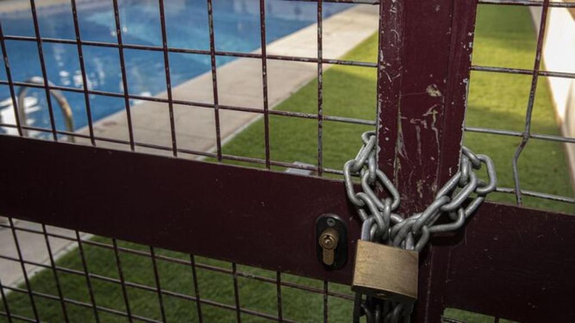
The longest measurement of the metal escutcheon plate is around 0.050 meters.
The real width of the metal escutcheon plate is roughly 0.028 meters.
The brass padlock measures 0.054 meters across.
